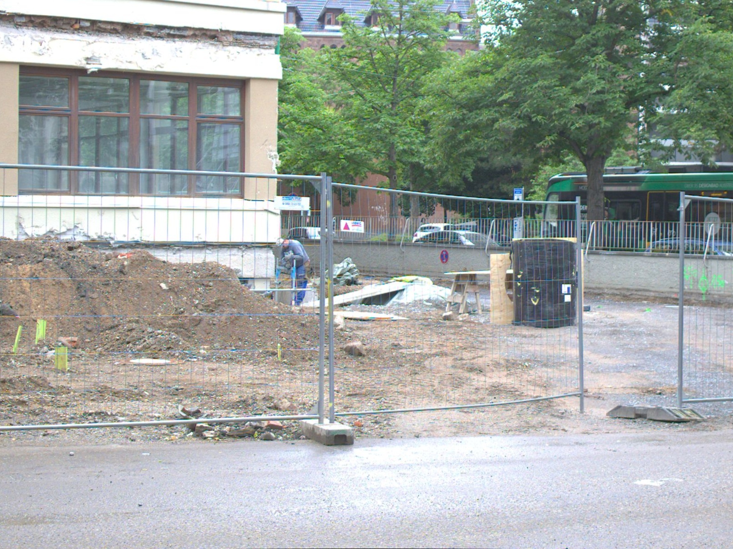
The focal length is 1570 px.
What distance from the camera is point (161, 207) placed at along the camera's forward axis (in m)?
32.2

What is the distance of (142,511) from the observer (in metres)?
8.94

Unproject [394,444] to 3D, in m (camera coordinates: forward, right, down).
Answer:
(11.81, 0.21, 1.27)

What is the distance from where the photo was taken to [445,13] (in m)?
52.9

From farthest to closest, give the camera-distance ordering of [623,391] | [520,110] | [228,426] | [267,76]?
1. [520,110]
2. [267,76]
3. [623,391]
4. [228,426]

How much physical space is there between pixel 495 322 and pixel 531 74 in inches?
616

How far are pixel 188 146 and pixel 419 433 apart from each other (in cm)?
2575

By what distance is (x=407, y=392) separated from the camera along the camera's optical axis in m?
15.0

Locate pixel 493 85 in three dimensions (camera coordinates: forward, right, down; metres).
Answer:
(43.58, 3.52, -5.22)

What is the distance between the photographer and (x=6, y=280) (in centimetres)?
1993

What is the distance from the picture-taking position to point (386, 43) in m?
52.5

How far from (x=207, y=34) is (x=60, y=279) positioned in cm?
1361

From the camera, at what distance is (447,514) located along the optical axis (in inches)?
355

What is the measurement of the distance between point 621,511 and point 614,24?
3474cm

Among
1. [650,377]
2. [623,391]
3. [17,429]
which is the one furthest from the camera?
[650,377]

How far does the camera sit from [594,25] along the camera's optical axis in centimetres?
4391

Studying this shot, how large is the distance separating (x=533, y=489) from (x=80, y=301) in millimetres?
11195

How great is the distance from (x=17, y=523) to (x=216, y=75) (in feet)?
82.5

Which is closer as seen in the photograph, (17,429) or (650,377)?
(17,429)

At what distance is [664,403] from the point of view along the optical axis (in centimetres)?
1574

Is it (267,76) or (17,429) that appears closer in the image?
(17,429)

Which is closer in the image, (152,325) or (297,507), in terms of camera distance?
(297,507)

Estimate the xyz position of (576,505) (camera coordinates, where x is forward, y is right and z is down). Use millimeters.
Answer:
(9373, 1249, 1368)
